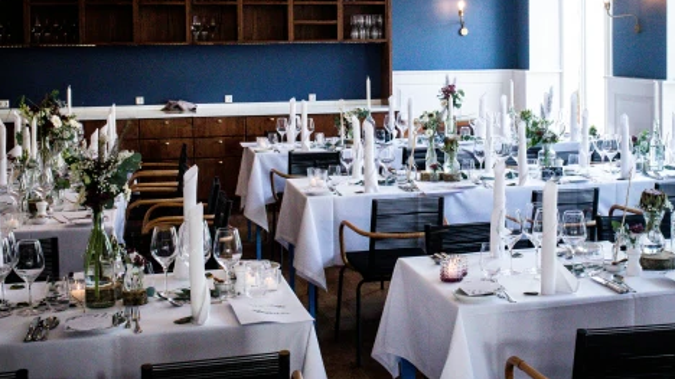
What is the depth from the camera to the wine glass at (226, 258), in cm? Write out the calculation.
Edges: (229, 225), (229, 291)
Physical span across the line of sight ≈ 24.9 cm
Apparent span = 291 - 225 = 66 px
Focal length ≈ 930 px
Depth = focal length * physical span / apparent span = 930 * 24.9 / 66 = 350.9 cm
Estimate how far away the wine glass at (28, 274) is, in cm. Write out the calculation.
Edges: (35, 239), (28, 305)
Physical span across the line of sight ≈ 24.1 cm
Apparent span = sqrt((35 - 28)^2 + (305 - 239)^2) = 66 px
Depth = focal length * physical span / apparent span = 930 * 24.1 / 66 = 339.6 cm
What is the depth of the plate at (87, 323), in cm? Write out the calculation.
Edges: (64, 322), (112, 322)
Physical span across the line of sight ≈ 16.3 cm
Apparent span = 112 - 64 = 48 px
Depth = focal length * physical span / apparent span = 930 * 16.3 / 48 = 315.8 cm
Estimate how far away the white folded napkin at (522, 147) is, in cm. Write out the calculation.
Edges: (521, 118), (522, 184)
Physical span across the line of sight ≈ 44.9 cm
Apparent span = sqrt((522 - 521)^2 + (184 - 118)^2) = 66 px
Depth = focal length * physical span / apparent span = 930 * 44.9 / 66 = 632.7 cm
